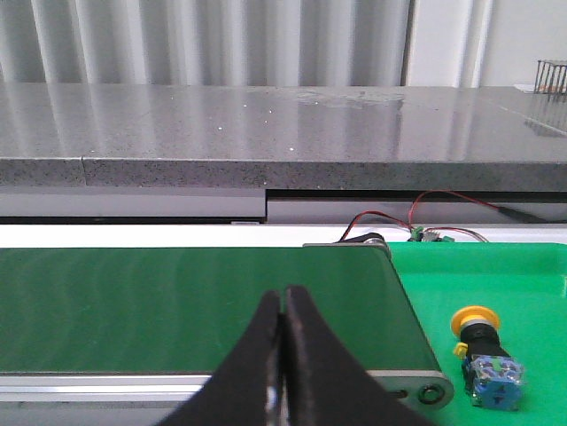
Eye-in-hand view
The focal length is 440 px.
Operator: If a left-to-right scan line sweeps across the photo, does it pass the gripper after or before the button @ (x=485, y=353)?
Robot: before
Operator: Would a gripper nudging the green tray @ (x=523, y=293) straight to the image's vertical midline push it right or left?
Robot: left
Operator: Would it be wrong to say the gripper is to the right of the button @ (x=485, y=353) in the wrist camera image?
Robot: yes
